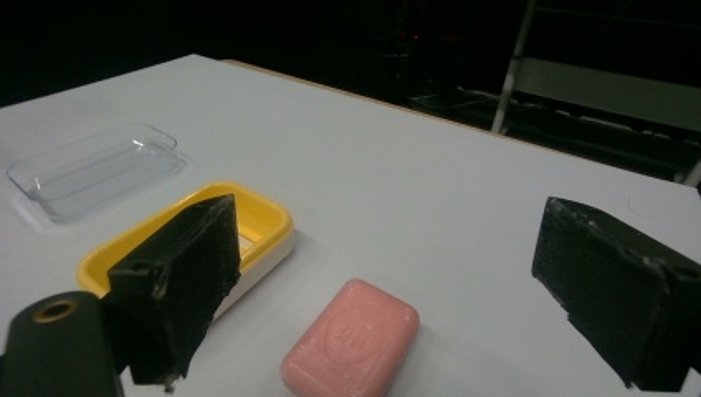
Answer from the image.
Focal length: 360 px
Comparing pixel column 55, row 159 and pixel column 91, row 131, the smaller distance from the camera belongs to pixel column 55, row 159.
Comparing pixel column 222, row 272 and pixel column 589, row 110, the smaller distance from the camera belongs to pixel column 222, row 272.
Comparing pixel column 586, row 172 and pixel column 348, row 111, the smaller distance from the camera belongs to pixel column 586, row 172.
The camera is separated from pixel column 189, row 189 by thirty-six centimetres.
